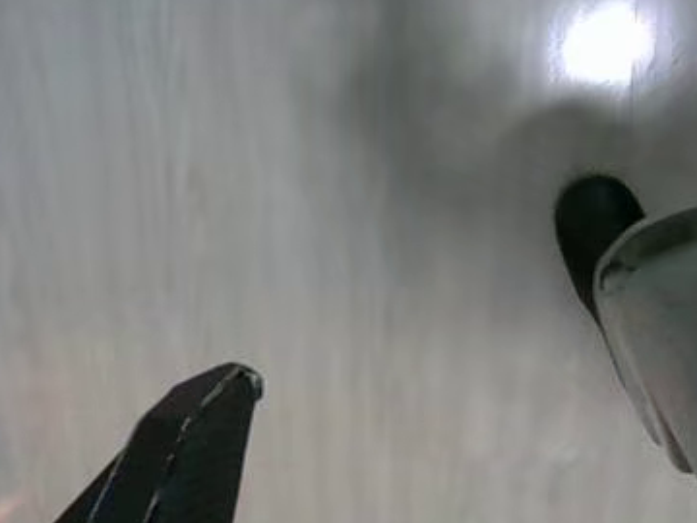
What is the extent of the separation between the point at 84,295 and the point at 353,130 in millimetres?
281

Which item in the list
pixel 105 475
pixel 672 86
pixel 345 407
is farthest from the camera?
pixel 345 407

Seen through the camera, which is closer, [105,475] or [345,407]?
[105,475]

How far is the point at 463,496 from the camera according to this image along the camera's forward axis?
681 millimetres

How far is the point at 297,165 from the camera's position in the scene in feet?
2.040

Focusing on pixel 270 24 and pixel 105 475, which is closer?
pixel 105 475

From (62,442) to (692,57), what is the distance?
636mm

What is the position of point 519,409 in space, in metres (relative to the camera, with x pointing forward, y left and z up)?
(0.645, -0.142, -0.123)

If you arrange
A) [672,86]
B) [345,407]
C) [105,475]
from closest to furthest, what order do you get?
[105,475], [672,86], [345,407]

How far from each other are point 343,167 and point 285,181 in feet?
0.158

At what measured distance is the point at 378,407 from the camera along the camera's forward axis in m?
0.683

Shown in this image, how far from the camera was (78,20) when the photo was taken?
621mm

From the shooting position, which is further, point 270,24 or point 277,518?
point 277,518

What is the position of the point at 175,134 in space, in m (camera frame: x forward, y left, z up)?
(0.635, 0.134, 0.099)

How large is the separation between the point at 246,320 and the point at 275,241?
0.077 meters

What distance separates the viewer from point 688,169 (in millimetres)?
565

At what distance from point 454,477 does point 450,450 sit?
25 millimetres

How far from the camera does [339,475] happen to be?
0.712 m

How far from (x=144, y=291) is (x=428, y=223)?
0.250 m

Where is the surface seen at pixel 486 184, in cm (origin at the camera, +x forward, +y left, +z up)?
(59.9, -10.6, 5.8)

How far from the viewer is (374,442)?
69.5cm

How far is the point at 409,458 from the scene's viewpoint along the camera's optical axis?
27.32 inches

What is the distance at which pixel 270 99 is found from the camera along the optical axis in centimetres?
60.9
